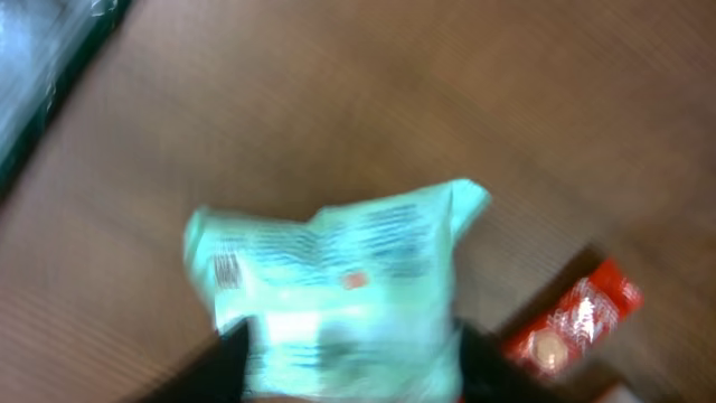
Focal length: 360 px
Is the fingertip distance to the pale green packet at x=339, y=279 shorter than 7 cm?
yep
